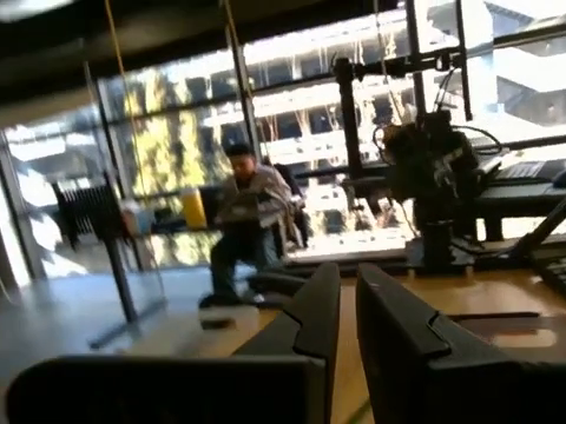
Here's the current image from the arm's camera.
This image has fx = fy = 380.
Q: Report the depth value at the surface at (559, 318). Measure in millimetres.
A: Its depth is about 483 millimetres.
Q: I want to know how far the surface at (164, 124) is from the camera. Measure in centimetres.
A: It's roughly 364.1 centimetres from the lens.
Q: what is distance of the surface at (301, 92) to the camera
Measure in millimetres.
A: Approximately 3179 millimetres.
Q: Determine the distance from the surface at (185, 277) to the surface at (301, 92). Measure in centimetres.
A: 202.0 centimetres
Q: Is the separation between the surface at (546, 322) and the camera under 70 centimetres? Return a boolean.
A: true
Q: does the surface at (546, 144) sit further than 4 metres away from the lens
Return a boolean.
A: false
